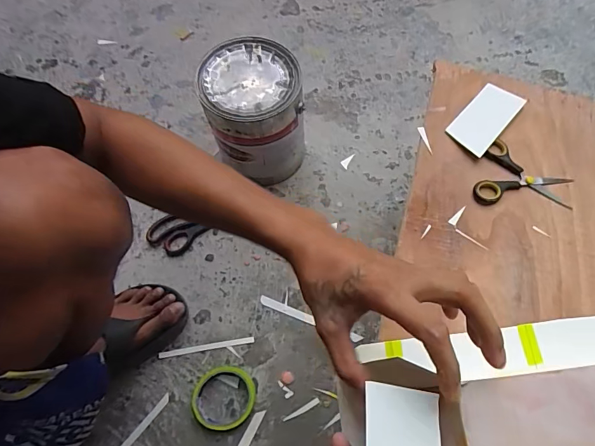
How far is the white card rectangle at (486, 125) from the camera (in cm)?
53.3
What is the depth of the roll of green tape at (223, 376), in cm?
60.1
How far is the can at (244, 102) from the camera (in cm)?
68.9
